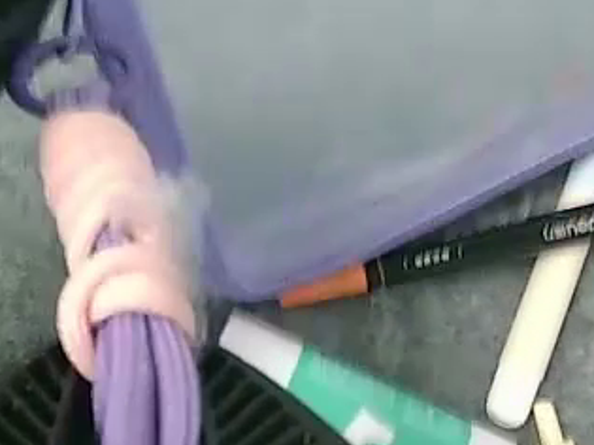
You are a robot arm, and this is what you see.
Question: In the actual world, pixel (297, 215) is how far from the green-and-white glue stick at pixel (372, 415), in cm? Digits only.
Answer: 6

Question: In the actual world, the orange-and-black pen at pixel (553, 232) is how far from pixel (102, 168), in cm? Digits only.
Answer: 17

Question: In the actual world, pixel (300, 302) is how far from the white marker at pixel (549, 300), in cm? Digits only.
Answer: 7

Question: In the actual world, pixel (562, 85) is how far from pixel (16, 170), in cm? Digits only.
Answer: 17

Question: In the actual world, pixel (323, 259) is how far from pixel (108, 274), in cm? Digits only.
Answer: 14

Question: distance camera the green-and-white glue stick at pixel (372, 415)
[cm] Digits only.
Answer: 23

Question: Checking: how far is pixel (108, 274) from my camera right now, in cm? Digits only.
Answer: 11

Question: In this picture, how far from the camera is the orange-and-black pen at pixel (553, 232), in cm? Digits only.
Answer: 26

